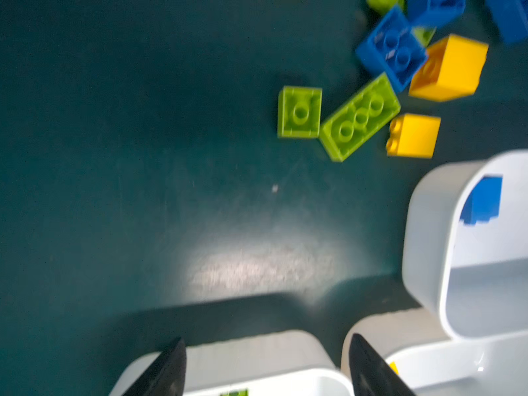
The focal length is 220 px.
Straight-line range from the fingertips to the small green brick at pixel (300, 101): 16.0 centimetres.
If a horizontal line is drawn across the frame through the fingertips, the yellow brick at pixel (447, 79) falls above it.
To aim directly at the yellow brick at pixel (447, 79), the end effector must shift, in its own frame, up.
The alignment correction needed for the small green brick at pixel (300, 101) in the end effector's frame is 2.9 centimetres right and 8.4 centimetres up.
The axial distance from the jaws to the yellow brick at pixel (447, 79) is 14.2 centimetres.
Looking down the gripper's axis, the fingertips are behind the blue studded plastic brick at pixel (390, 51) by 14.8 centimetres.
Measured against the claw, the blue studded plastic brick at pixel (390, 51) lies right.
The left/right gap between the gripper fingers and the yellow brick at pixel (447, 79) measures 14.8 centimetres right.
